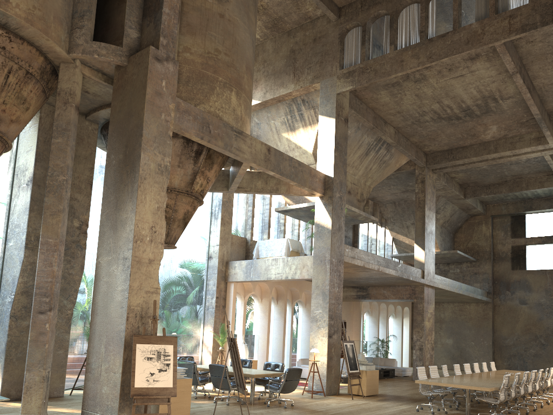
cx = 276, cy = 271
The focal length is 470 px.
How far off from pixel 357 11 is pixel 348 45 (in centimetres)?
93

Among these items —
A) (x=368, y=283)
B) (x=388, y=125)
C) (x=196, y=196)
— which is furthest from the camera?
(x=368, y=283)

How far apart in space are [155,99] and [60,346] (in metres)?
5.92

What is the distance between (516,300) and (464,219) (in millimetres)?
5278

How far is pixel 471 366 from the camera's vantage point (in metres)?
26.4

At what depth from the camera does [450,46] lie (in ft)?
39.5

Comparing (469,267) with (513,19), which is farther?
(469,267)

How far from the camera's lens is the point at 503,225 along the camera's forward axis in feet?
87.2

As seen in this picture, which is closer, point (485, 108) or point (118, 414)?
point (118, 414)

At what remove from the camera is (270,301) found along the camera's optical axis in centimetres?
1799

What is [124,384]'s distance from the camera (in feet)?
24.7

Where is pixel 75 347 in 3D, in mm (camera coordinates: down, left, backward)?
(6649, 17686, -41837)

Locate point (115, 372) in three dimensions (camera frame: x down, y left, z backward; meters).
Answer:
(1.62, 2.58, -7.61)

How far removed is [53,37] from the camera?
26.2 ft

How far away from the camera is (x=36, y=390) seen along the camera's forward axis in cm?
791

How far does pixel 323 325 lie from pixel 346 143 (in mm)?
5593

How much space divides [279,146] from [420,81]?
16.9 feet

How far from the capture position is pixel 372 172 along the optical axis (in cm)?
1906

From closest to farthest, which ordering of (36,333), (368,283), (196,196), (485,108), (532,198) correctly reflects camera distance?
(36,333) < (196,196) < (485,108) < (368,283) < (532,198)

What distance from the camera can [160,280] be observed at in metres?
56.6

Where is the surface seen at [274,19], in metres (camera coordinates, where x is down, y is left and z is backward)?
(-8.06, 0.06, -15.15)

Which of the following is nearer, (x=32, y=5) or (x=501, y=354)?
(x=32, y=5)

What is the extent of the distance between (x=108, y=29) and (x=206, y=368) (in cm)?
822
